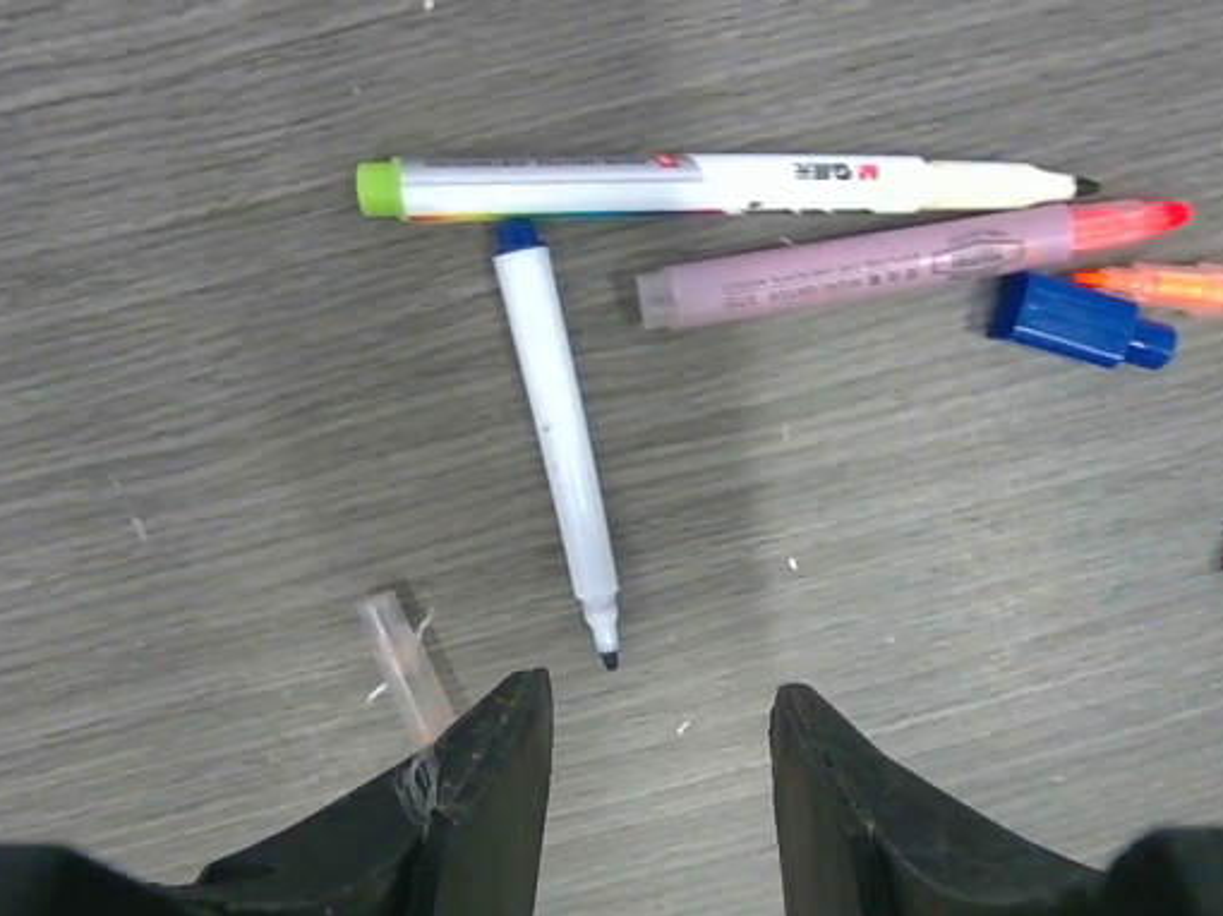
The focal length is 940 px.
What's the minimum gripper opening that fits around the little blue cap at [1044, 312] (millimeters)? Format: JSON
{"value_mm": 13}

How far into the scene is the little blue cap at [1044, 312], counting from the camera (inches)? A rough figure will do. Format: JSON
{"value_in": 7}

